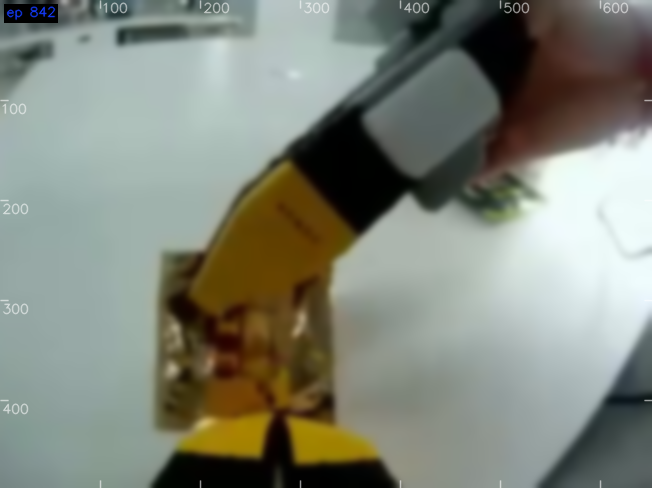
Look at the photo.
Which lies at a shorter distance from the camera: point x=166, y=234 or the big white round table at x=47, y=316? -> The big white round table at x=47, y=316.
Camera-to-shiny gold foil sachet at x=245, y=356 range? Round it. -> 0.12 m.
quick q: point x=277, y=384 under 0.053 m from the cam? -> No.
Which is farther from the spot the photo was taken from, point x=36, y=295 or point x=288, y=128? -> Point x=288, y=128.
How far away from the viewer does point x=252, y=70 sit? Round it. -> 0.59 m.
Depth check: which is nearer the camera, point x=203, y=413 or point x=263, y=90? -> Point x=203, y=413.
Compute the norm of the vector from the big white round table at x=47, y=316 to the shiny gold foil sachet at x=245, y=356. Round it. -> 0.10 m.
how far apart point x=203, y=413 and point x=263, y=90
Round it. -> 0.45 m.
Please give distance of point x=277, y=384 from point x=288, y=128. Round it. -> 0.29 m.
